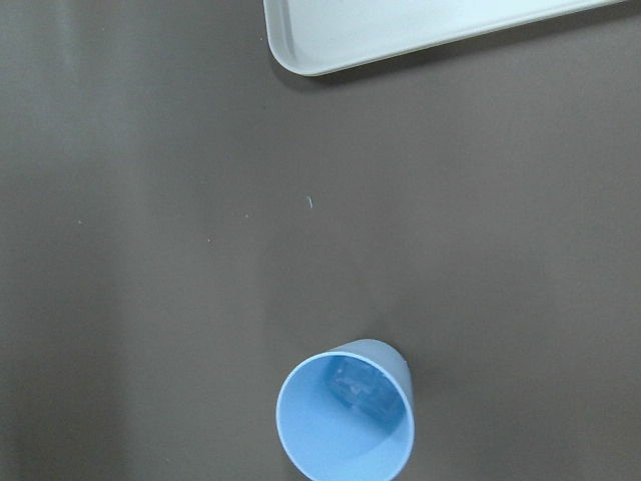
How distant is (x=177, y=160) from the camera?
0.372 metres

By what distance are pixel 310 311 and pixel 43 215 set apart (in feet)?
0.855

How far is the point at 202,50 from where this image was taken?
36.5 cm

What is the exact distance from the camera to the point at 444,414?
31.2 cm

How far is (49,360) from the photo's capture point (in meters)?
0.410

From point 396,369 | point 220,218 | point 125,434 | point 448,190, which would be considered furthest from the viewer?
point 125,434

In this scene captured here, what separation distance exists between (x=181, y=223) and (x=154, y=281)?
2.08 inches

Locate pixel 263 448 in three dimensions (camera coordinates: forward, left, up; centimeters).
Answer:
(35.0, 4.4, -15.9)

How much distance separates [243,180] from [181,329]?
12.9 centimetres

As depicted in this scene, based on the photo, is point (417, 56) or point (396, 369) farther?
point (417, 56)

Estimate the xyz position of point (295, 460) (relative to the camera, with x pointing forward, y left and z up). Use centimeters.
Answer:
(25.4, 1.4, -12.1)

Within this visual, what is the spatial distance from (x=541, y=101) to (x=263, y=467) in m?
0.324

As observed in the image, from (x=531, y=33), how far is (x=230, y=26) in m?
0.216

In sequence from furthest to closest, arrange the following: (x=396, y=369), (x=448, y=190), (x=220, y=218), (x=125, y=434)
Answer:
(x=125, y=434) > (x=220, y=218) > (x=448, y=190) > (x=396, y=369)

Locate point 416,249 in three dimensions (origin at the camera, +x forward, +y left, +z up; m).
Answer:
(0.318, -0.065, -0.007)

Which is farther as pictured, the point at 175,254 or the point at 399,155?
the point at 175,254

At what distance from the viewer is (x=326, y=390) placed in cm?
31.2

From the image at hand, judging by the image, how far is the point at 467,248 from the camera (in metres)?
0.308

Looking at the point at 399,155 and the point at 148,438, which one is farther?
the point at 148,438

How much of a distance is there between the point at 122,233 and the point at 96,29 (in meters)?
0.177

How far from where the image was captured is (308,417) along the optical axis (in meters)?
0.285

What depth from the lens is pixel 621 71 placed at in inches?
11.11

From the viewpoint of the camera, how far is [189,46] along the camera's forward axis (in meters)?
0.368
